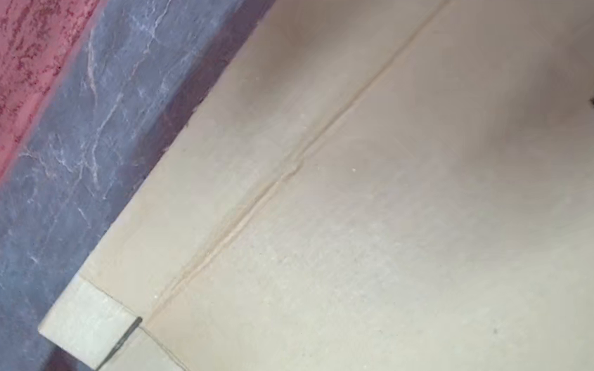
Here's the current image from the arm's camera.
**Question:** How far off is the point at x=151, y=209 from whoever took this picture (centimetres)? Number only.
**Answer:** 19.4

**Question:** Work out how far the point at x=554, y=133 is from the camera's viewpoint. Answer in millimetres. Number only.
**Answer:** 151

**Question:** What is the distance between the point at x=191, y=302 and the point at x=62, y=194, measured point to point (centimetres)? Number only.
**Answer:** 26.1

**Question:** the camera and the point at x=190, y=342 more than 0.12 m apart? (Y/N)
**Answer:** Y

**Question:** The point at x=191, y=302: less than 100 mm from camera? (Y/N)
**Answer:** N

